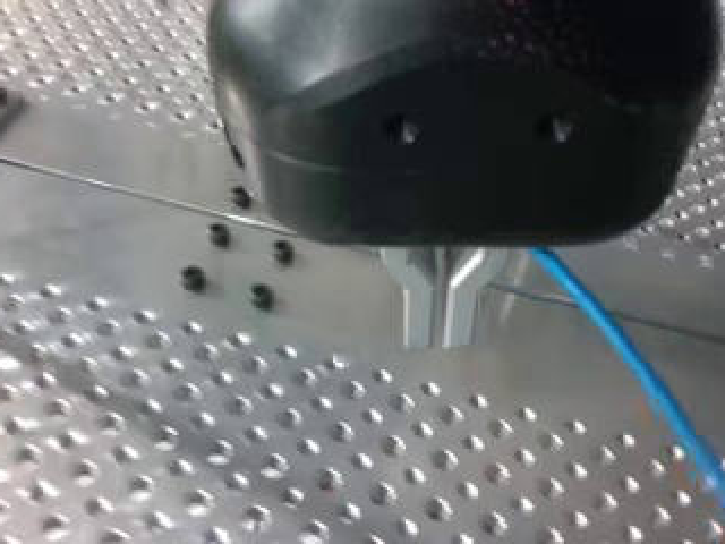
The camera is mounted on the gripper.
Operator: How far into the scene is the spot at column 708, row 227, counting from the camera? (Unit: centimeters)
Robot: I'd say 37.6 centimeters.
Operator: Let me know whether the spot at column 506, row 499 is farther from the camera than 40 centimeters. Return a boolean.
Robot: false
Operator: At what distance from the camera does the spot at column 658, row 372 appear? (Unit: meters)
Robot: Its depth is about 0.300 meters.
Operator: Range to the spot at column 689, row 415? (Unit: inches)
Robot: I'd estimate 11.2 inches.
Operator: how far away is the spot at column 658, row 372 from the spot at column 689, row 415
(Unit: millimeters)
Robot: roughly 23 millimeters
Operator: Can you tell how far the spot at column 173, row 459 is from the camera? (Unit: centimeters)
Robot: Roughly 24.3 centimeters.
